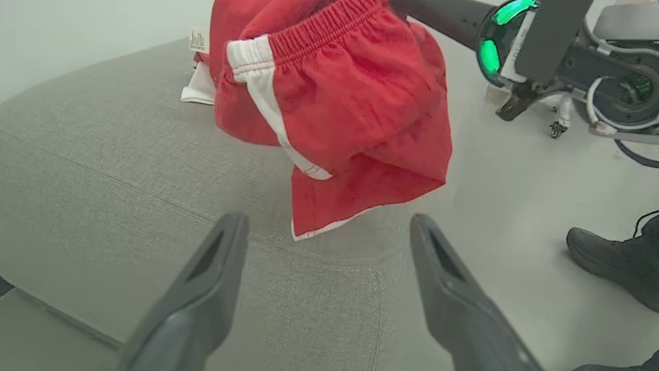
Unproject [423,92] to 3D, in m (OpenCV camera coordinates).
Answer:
(0.061, -0.059, 0.263)

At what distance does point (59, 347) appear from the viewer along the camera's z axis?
58.5cm

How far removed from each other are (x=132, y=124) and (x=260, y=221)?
7.84 inches

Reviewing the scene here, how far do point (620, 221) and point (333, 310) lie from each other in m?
1.153

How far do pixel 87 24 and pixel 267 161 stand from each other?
440 millimetres

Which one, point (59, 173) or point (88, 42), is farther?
point (88, 42)

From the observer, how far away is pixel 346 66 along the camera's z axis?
25.5 cm

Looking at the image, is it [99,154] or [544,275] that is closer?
[99,154]

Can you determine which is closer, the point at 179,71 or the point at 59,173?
the point at 59,173

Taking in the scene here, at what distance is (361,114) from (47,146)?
0.371 meters

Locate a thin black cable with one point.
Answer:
(639,222)

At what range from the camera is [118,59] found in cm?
62.1

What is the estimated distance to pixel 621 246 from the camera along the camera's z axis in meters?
0.906

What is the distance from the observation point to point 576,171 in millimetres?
1365

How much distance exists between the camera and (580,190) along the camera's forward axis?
1.263 metres

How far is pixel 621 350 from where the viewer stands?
759mm

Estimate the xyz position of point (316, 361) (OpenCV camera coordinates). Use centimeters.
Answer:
(-1.2, 17.4, 39.0)

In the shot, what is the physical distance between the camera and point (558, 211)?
114.2 centimetres
